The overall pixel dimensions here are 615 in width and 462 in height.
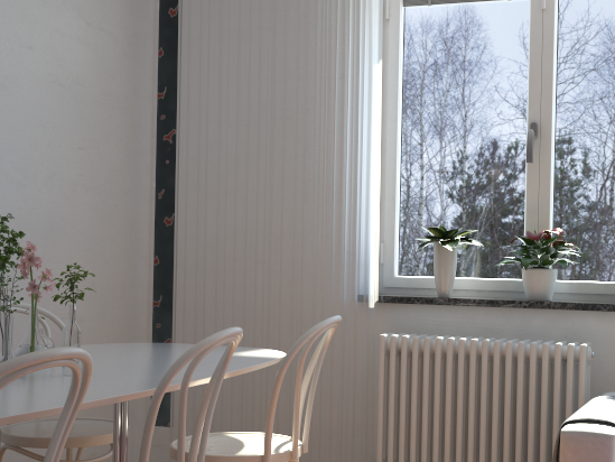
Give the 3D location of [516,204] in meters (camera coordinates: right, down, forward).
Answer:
(0.94, -0.12, 4.39)

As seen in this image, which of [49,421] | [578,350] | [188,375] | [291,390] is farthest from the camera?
[291,390]

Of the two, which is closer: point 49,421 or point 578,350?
point 49,421

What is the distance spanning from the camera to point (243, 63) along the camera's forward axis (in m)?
4.61

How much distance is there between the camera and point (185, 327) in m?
4.69

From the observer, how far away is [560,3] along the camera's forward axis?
434cm

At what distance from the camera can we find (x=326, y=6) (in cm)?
446

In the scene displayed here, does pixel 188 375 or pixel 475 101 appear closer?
pixel 188 375

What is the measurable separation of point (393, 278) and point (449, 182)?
0.51 meters

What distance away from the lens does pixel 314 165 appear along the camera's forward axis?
14.7 ft

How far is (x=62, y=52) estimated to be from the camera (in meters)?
4.31

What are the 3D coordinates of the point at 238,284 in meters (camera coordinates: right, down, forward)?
(-0.31, 0.24, 4.58)

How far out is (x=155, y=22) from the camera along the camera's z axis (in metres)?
4.91

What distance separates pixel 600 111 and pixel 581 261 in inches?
25.9

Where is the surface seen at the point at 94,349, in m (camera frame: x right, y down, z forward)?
(-0.70, 0.39, 3.38)

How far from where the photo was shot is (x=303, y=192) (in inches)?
175

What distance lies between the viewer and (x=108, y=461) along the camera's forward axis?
4601mm

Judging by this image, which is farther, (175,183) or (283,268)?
(175,183)

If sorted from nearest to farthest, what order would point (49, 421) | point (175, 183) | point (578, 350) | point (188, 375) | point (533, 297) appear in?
point (188, 375)
point (49, 421)
point (578, 350)
point (533, 297)
point (175, 183)

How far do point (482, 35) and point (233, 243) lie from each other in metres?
1.48

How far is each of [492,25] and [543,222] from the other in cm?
93

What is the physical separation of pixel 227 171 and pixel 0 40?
113 cm

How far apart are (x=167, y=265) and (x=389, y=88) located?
1.36 m
